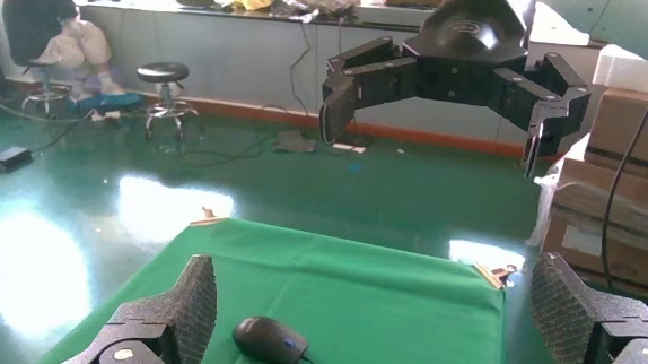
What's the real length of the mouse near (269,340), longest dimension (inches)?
~4.0in
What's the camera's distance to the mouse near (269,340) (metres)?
~0.667m
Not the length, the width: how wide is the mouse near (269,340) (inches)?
~2.3in
